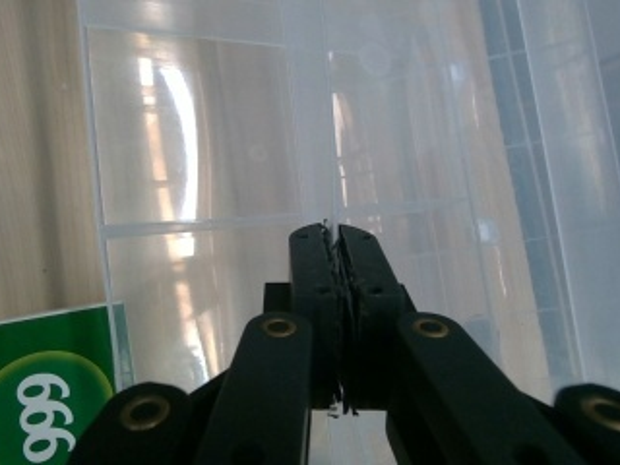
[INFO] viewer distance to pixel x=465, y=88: 0.423 metres
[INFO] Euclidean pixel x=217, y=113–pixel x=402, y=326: 0.270 metres
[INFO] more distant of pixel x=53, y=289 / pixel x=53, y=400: Pixel x=53, y=289
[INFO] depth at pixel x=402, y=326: 0.075 metres
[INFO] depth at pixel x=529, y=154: 0.451 metres
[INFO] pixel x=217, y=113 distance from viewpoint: 0.309 metres
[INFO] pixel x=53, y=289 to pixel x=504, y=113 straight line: 0.436 metres
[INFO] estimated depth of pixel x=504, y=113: 0.443 metres
